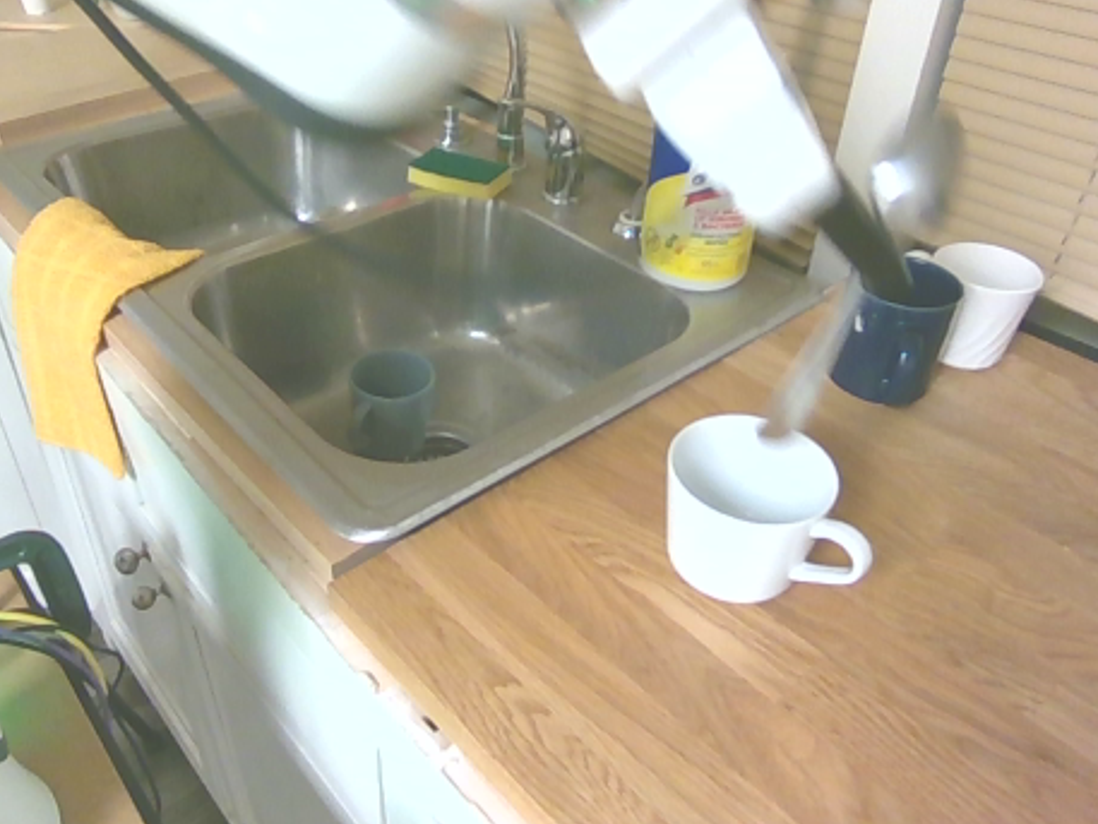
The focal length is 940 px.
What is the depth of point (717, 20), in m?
0.356
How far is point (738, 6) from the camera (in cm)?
36.0
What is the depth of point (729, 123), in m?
0.365
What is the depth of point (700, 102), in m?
0.365
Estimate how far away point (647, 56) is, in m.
0.376
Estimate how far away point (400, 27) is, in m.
0.359
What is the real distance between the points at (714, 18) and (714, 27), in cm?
0.4
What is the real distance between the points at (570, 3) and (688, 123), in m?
0.083
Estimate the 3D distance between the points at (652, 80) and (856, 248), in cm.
16.5
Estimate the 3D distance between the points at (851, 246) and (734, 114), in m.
0.143
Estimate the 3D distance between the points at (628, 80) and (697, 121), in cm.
3.4
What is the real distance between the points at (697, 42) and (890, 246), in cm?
17.4
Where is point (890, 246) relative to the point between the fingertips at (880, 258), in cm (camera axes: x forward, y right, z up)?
-1.2, -0.1, 0.4
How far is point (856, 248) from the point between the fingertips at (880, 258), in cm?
2.0
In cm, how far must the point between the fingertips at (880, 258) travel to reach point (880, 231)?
2.1
